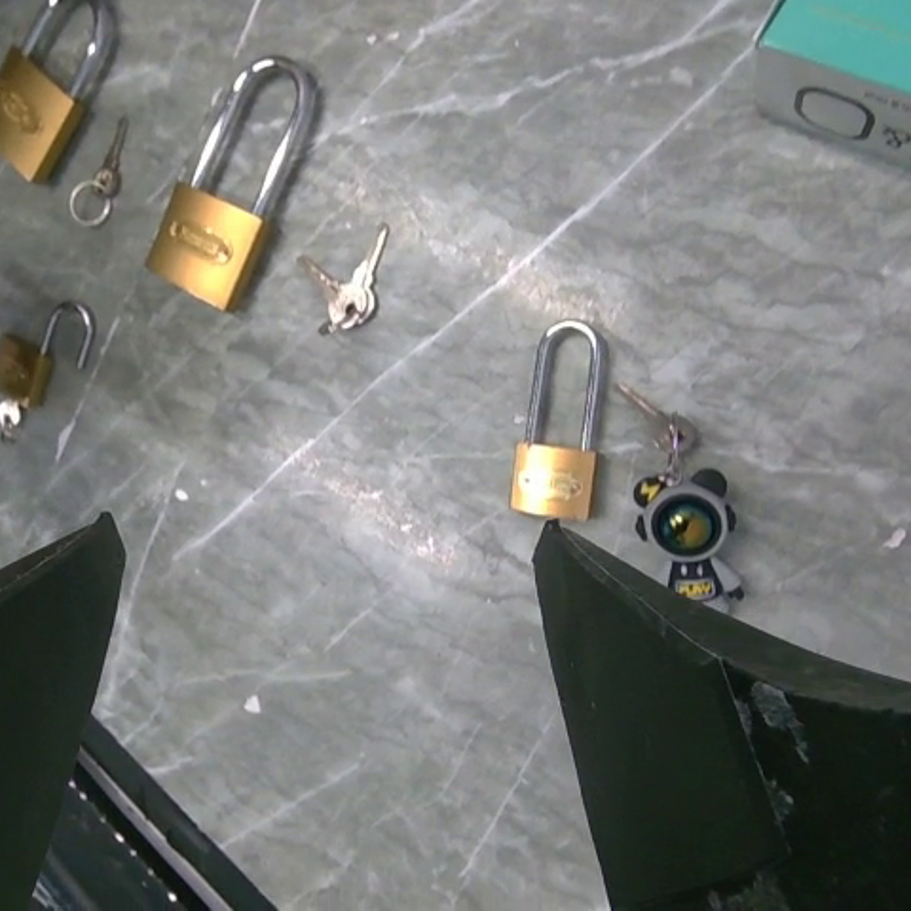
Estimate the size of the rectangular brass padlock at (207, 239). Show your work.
Real size ≈ 4.4 cm
Edges: (185, 289), (226, 201)
Apparent size = √((226 - 185)² + (289 - 201)²) = 97 px
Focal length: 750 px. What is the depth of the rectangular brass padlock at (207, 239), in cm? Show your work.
Depth = focal length · real size / apparent size = 750 · 4.4 / 97 = 34.0 cm
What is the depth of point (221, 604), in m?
0.36
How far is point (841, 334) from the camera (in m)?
0.24
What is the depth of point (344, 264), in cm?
33.0
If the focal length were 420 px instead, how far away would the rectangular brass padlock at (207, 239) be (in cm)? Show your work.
Depth = focal length · real size / apparent size = 420 · 4.4 / 97 = 19.1 cm
